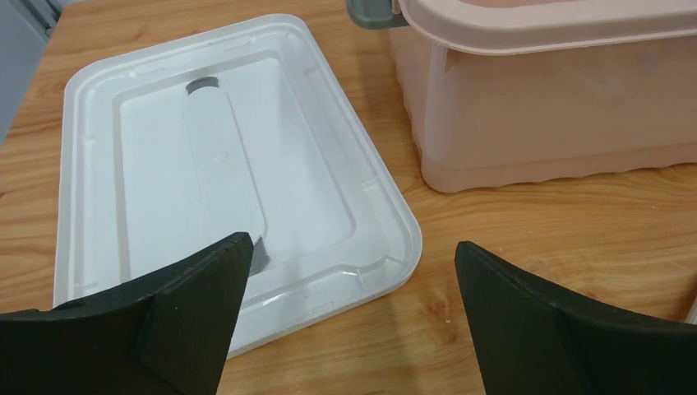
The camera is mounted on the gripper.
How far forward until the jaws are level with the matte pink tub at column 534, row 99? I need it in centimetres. 5.7 cm.
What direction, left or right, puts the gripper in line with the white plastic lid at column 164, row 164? Left.
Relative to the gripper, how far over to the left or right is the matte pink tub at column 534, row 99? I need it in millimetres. Right 81 mm.
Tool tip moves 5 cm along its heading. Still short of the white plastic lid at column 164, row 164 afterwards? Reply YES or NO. YES.
